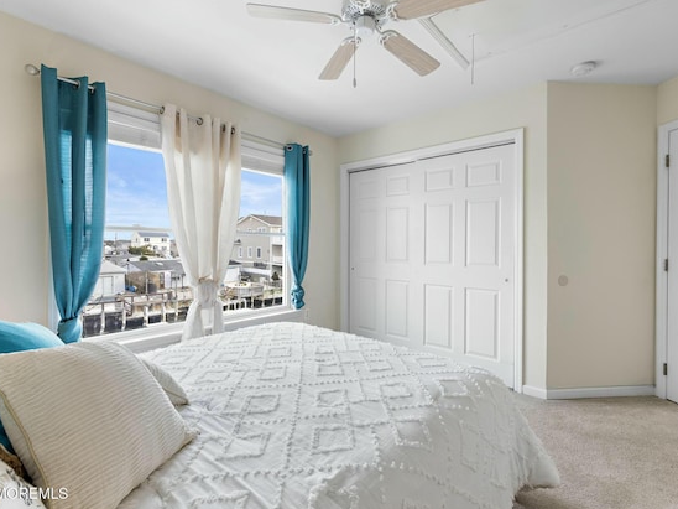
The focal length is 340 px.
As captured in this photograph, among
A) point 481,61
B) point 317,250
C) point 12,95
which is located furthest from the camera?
point 317,250

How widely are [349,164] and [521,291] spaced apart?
2.33 metres

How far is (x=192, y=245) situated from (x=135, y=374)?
6.07ft

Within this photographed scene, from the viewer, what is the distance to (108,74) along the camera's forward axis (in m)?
2.29

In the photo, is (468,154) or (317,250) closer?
(468,154)

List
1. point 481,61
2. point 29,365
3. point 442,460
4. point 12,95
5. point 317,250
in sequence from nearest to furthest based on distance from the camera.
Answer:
1. point 29,365
2. point 442,460
3. point 12,95
4. point 481,61
5. point 317,250

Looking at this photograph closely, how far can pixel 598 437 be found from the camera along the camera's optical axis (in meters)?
2.17

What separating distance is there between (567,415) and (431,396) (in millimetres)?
1910

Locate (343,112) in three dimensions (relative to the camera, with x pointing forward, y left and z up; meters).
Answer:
(3.35, -0.05, 1.42)

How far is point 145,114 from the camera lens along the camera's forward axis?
8.12ft

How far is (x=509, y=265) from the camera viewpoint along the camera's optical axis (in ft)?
9.72

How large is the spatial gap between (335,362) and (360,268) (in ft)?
8.00

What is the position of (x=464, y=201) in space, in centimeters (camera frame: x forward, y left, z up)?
(322, -121, 51)

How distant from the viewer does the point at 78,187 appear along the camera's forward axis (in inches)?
80.7

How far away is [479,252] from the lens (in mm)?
3133

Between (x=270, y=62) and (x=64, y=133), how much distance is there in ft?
4.59

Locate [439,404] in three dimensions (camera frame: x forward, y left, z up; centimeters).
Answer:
(123, -37, -55)

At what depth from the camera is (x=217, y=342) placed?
77.4 inches

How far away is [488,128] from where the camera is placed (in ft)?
9.89

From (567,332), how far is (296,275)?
2518mm

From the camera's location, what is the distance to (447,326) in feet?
11.0

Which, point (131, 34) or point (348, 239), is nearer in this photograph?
point (131, 34)

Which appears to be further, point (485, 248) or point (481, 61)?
point (485, 248)
